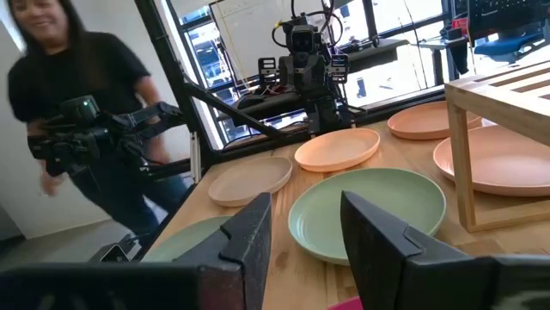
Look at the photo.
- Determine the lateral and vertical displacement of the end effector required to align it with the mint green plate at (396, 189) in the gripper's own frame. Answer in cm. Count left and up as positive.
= (-15.7, -13.2)
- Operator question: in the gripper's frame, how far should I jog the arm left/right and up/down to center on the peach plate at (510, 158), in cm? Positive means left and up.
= (-33.1, -9.1)
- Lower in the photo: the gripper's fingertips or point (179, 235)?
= point (179, 235)
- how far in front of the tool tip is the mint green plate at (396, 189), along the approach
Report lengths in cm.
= 26.6
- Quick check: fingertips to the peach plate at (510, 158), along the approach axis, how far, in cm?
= 28.7
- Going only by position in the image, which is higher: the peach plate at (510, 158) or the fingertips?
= the peach plate at (510, 158)
